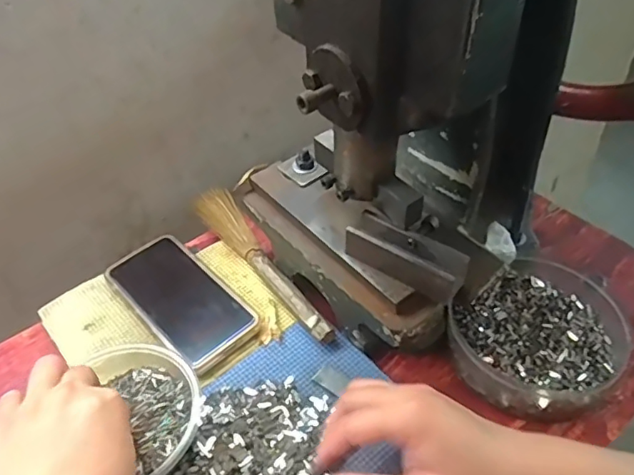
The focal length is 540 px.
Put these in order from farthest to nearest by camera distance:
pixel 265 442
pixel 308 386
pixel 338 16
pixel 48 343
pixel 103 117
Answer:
pixel 103 117 → pixel 48 343 → pixel 308 386 → pixel 265 442 → pixel 338 16

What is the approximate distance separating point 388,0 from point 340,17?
0.138 feet

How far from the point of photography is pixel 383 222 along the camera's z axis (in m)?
0.419

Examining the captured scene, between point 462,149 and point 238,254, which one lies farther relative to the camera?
point 238,254

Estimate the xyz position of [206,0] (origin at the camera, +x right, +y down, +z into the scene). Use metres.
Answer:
(-0.116, -0.250, 0.572)

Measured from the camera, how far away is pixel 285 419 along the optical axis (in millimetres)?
408

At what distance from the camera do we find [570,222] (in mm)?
576

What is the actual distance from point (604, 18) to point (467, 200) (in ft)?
1.857

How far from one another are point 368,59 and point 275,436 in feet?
0.884

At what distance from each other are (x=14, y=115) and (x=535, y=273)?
1.736 feet

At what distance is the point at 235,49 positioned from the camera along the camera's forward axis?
621 millimetres

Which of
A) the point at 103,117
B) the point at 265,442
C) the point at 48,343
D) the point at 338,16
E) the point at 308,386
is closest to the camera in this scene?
the point at 338,16

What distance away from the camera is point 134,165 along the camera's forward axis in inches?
25.61

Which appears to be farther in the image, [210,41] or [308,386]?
[210,41]

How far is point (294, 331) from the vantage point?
47.8cm

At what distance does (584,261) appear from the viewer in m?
0.540

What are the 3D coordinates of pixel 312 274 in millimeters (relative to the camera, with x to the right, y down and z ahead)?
(-4, 32, 462)

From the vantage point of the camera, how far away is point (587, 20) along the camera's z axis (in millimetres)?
867

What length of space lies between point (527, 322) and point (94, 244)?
0.520 metres

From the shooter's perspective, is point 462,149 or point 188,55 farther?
point 188,55

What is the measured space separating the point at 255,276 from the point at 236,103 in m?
0.257

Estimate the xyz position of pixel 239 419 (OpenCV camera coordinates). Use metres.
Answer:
(-0.058, 0.137, 0.409)

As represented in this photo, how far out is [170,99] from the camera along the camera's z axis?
62.4 cm
